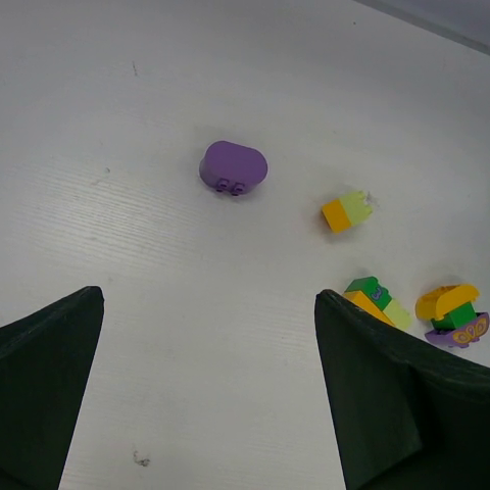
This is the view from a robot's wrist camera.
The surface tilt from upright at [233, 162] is 89°.
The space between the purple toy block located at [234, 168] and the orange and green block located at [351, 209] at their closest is 7 cm.
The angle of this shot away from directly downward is 21°.
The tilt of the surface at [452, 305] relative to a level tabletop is 3°.
